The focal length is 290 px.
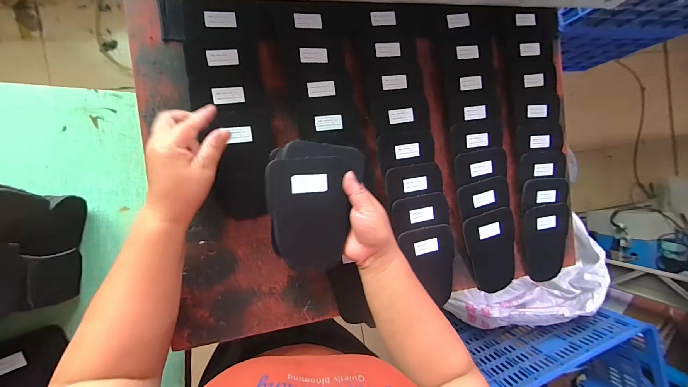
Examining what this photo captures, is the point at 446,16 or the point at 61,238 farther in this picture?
the point at 446,16

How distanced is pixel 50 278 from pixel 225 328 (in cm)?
23.9

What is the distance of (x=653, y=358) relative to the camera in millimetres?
910

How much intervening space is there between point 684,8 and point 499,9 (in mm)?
956

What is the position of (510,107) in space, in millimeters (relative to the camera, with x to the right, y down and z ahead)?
(289, -150, 506)

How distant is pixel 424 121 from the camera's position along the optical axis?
46.3cm

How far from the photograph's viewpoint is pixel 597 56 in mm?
1334

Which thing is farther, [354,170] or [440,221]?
[440,221]

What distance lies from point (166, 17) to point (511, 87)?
546 mm

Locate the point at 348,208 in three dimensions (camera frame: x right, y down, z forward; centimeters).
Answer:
(0.5, 1.9, 36.8)

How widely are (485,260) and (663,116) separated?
175.5cm

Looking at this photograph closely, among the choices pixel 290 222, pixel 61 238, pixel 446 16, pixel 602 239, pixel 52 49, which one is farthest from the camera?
pixel 602 239

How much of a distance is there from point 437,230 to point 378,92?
239 millimetres

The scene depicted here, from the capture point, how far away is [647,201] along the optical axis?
1504mm

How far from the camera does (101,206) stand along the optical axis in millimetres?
452

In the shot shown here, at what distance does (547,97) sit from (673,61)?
73.41 inches

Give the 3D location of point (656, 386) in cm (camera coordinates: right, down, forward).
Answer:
(100.2, 61.8, 93.4)

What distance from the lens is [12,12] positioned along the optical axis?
3.303 ft

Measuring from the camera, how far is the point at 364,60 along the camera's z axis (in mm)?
450

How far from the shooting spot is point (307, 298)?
44.4cm

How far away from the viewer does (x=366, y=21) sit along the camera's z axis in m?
0.451

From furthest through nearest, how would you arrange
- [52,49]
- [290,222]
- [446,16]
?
[52,49]
[446,16]
[290,222]

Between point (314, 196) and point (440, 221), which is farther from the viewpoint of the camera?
point (440, 221)
